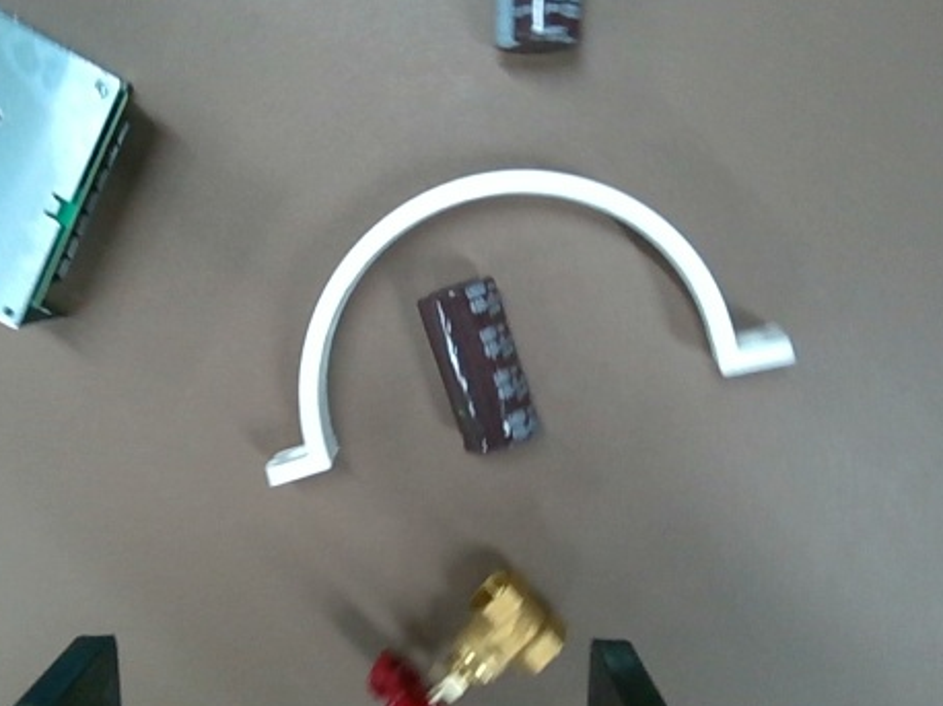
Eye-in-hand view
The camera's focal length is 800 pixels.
[INFO] the dark brown electrolytic capacitor located at (x=464, y=315) size along longest axis: 6.0 cm
[INFO] the dark brown electrolytic capacitor located at (x=464, y=315) distance from lens: 28.4 cm
[INFO] the dark brown electrolytic capacitor located at (x=464, y=315) est. width: 2.8 cm
[INFO] the white curved clamp located at (x=752, y=350) range from camera: 28.0 cm
